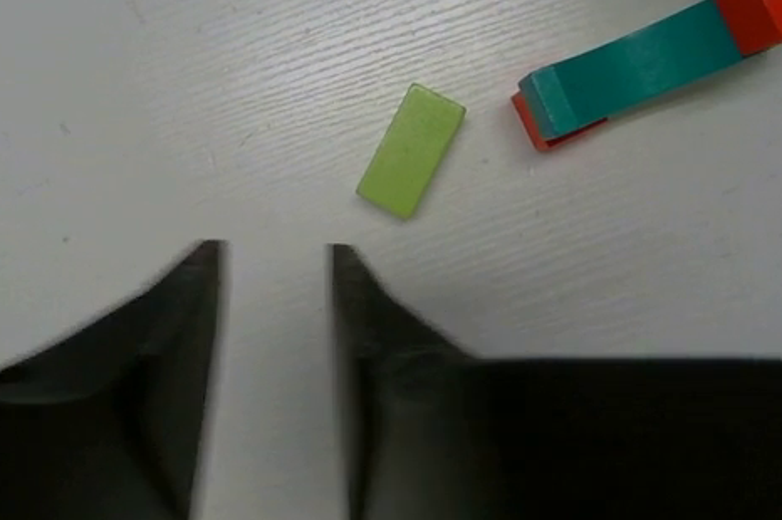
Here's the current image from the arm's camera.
If you sort the lime green block at (x=423, y=126) and the curved teal block at (x=584, y=89) by negative x ascending, which is at index 0, the lime green block at (x=423, y=126) or the curved teal block at (x=584, y=89)?
=> the curved teal block
If the curved teal block at (x=584, y=89) and the lime green block at (x=423, y=126) are sorted by x with reverse=False, which ends up last, the lime green block at (x=423, y=126) or the curved teal block at (x=584, y=89)?
=> the curved teal block
